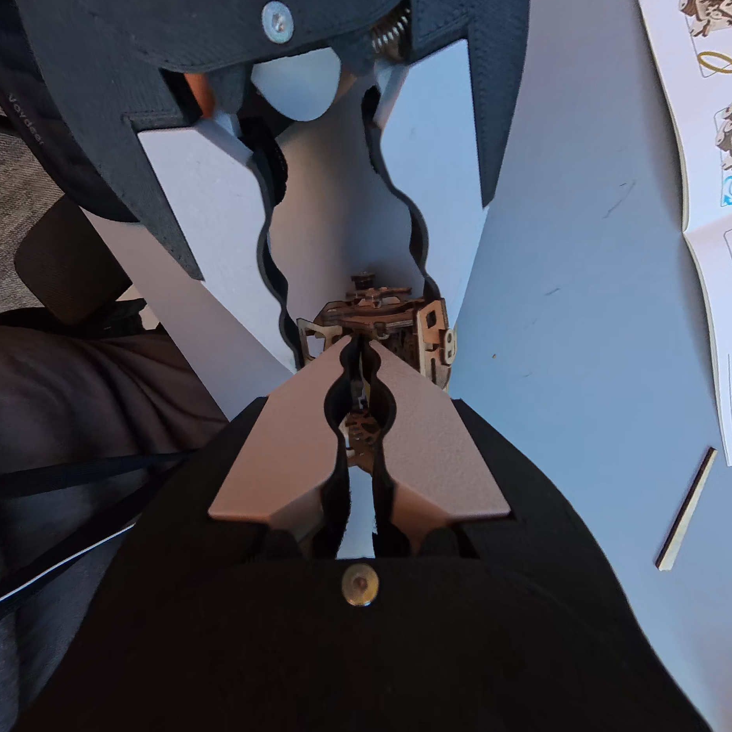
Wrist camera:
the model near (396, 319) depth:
5.0 inches
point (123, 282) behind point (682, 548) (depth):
4.2 inches
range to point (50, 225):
12.6 inches
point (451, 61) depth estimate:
2.8 inches
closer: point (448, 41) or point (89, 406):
Point (448, 41)
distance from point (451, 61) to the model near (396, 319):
3.0 inches
